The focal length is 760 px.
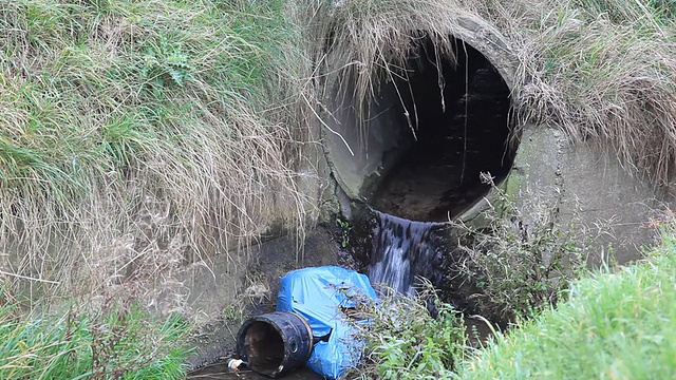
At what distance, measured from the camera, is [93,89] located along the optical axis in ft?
14.6

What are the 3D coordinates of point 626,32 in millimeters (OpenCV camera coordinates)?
(2270, -1241, 5996)

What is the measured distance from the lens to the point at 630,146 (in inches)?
223

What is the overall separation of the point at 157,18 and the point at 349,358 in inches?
96.9

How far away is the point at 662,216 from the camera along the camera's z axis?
16.1 ft

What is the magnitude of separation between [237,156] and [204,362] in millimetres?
1326

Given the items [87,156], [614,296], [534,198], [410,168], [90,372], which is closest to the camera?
[614,296]

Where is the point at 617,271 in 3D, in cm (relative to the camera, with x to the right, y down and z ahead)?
(119, 35, 326)

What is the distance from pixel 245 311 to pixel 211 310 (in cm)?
29

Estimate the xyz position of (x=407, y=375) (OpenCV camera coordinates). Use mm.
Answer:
(311, 833, 3428)

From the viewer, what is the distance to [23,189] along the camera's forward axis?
388 cm

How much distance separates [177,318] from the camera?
4.30m

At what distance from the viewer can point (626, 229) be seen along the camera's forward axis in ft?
18.9

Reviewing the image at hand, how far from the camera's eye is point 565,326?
2.36 metres

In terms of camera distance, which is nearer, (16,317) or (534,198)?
(16,317)

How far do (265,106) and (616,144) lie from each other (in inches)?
102

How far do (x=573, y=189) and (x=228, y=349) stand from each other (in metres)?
2.70

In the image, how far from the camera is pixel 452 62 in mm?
7238

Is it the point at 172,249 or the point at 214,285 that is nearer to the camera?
the point at 172,249

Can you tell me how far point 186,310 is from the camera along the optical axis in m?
4.60

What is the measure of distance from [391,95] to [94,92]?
3.52 m

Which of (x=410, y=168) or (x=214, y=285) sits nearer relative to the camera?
(x=214, y=285)

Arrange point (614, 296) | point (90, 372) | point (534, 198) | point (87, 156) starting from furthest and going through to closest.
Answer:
point (534, 198) → point (87, 156) → point (90, 372) → point (614, 296)
